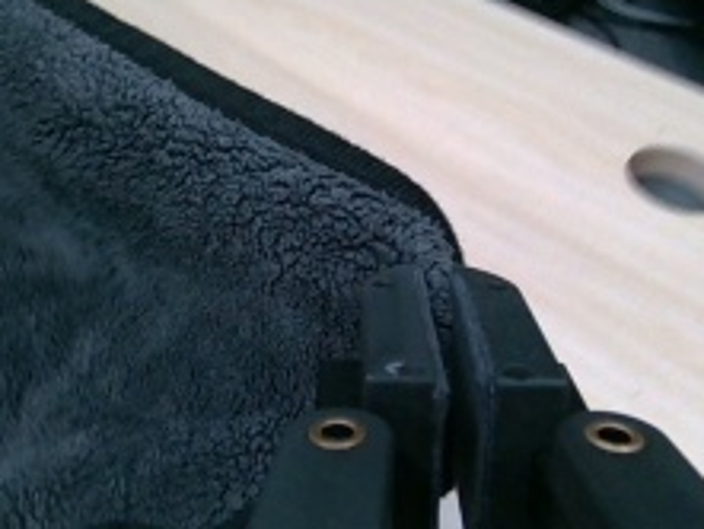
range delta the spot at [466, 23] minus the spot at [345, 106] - 6.5 centimeters.
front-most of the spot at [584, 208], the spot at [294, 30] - The spot at [584, 208].
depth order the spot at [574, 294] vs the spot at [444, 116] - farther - The spot at [444, 116].
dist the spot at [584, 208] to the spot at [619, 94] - 10.4 centimeters.
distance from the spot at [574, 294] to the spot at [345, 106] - 15.5 centimeters.
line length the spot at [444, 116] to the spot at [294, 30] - 11.4 centimeters.
